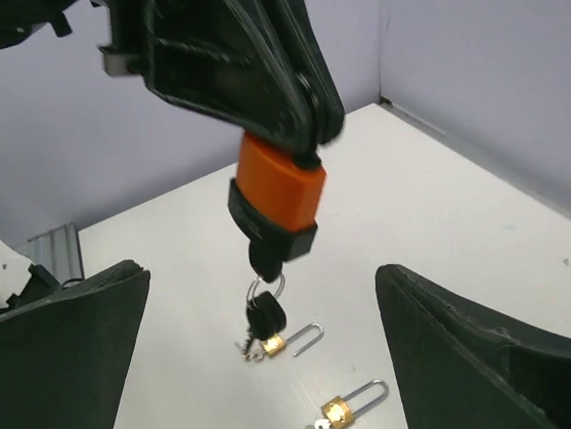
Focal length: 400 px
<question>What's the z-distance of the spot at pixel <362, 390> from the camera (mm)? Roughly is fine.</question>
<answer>467 millimetres.</answer>
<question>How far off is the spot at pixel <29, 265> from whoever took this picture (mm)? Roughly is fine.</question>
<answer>483 millimetres.</answer>
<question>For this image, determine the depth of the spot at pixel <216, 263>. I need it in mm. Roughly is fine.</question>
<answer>647 millimetres.</answer>
